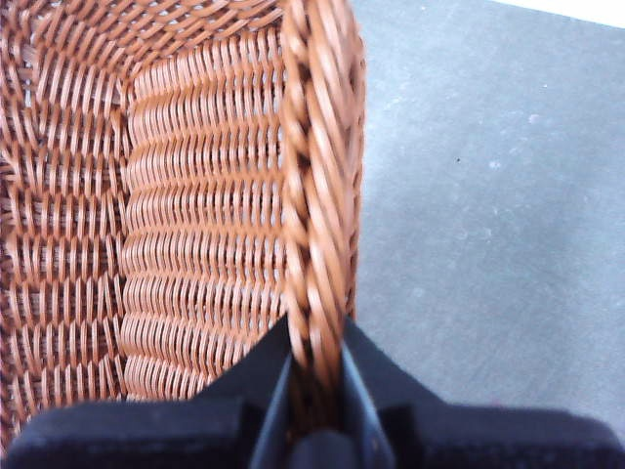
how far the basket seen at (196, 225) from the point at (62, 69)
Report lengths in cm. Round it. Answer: 10 cm
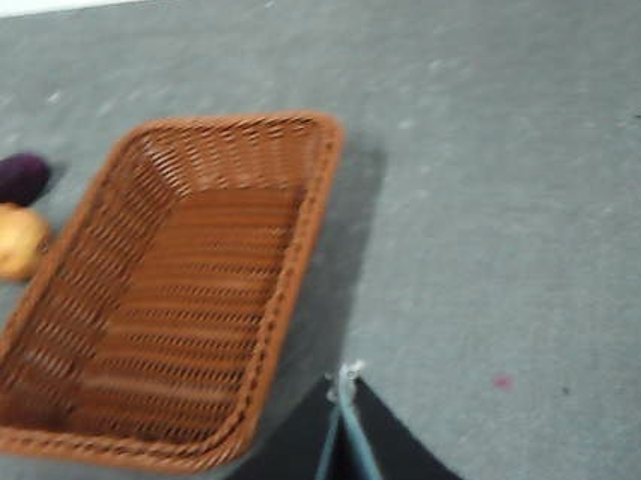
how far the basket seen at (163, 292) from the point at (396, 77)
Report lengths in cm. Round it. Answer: 29 cm
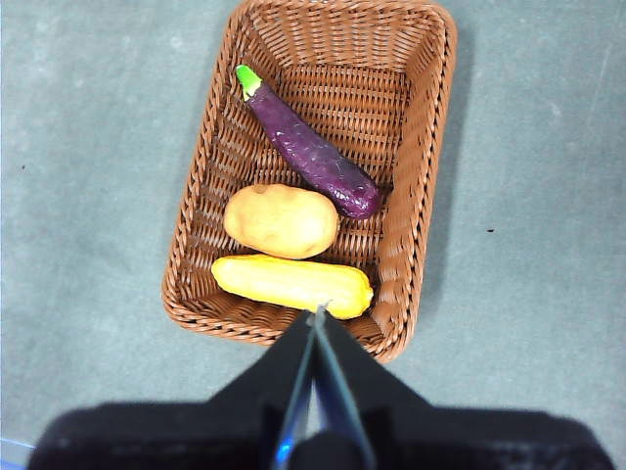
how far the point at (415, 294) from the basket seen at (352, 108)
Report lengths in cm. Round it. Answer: 19 cm
